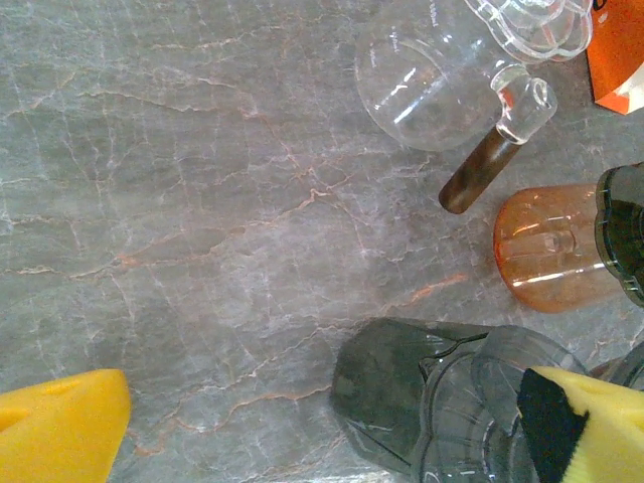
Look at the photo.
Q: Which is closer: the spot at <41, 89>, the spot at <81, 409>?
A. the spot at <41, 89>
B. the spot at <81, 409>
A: B.
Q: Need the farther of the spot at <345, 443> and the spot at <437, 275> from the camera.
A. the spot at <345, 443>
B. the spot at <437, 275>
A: B.
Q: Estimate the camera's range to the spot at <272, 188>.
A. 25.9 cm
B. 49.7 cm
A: A.
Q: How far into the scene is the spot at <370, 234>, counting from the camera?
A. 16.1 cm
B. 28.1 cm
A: B.
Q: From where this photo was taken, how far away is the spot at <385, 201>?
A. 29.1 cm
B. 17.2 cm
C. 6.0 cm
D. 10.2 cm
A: A.
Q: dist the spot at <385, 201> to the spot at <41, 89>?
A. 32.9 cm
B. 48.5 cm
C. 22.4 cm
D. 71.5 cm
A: C.
